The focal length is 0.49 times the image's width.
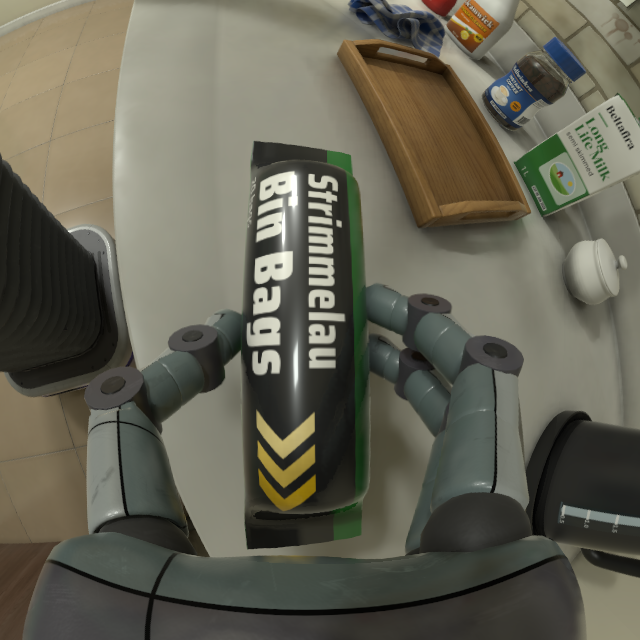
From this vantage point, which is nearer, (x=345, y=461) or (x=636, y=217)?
(x=345, y=461)

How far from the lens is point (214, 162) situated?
0.683 ft

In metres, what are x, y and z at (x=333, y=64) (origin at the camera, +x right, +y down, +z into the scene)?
(0.015, -0.285, 0.265)

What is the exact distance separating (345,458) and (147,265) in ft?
0.567

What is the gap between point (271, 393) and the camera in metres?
0.096

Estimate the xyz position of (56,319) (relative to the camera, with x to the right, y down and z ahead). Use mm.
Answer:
(-512, -1, 452)

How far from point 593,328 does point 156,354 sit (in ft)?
1.831

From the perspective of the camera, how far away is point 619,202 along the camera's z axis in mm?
320

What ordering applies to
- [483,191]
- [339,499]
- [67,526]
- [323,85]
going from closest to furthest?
[339,499], [323,85], [483,191], [67,526]

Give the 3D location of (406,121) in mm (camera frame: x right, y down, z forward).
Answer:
(89, -204, 267)

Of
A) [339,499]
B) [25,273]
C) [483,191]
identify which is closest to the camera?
[339,499]

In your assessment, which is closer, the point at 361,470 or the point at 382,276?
the point at 361,470

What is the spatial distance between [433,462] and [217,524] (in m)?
0.172

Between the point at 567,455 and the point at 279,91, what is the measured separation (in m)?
0.469

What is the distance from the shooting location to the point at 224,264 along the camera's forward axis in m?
0.201

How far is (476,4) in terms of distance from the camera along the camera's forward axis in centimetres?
28.6

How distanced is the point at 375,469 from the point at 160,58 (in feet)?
1.394

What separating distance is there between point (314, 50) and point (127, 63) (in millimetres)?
205

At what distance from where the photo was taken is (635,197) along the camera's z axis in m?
0.294

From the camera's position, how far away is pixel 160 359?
88mm

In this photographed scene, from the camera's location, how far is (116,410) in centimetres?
6.5

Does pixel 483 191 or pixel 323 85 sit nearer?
pixel 323 85

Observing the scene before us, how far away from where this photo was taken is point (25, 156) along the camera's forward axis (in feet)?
2.758
